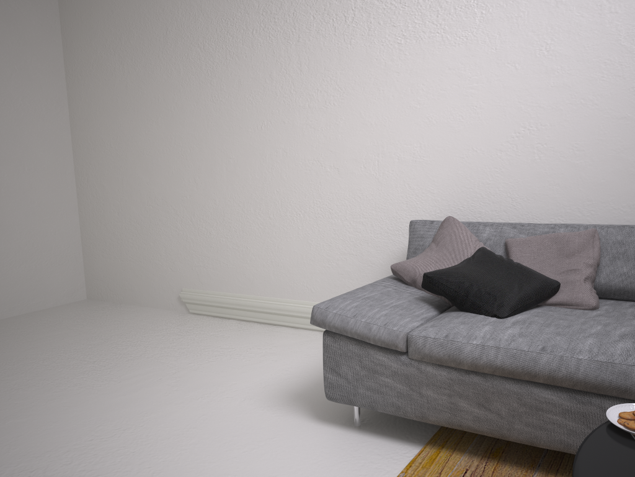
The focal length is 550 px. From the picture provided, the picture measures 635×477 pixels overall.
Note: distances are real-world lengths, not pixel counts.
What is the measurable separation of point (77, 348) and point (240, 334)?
3.30ft

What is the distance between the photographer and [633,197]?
8.42ft

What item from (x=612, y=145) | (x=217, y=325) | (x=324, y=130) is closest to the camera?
(x=612, y=145)

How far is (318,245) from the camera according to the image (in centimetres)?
353

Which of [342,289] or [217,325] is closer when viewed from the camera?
[342,289]

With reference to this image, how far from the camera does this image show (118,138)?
441 cm

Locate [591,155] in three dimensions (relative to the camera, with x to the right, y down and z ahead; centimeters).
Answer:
(121, -40, 264)

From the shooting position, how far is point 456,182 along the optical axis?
3001 mm

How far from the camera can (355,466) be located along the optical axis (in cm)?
193

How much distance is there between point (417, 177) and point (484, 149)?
404 millimetres

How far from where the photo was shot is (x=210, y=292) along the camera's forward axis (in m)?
4.07

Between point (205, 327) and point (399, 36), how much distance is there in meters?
2.28

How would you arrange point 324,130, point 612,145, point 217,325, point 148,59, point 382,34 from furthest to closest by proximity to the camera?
1. point 148,59
2. point 217,325
3. point 324,130
4. point 382,34
5. point 612,145

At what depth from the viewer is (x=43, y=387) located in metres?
2.80

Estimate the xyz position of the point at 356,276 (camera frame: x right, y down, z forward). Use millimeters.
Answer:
(108, 233, 3406)

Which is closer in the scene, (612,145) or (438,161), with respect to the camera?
(612,145)

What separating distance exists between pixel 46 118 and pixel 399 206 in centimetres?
318

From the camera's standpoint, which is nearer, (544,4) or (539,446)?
(539,446)

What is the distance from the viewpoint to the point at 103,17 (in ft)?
14.2

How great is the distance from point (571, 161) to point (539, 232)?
0.46 metres

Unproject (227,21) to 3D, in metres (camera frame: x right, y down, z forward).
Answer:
(-0.75, -1.46, 3.69)

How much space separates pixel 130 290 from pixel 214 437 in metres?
2.71

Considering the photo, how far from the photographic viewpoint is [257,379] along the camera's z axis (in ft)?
9.19
